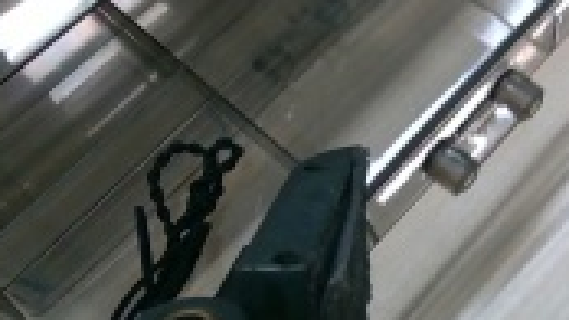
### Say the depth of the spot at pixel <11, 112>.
28.4 cm

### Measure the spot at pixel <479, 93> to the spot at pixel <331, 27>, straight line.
9.8 cm

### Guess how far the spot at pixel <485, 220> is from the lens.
20.2 cm

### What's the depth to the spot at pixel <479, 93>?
16.2 cm

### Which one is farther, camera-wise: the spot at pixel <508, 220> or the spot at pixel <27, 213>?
the spot at pixel <27, 213>

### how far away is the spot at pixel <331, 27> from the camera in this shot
25.1 cm

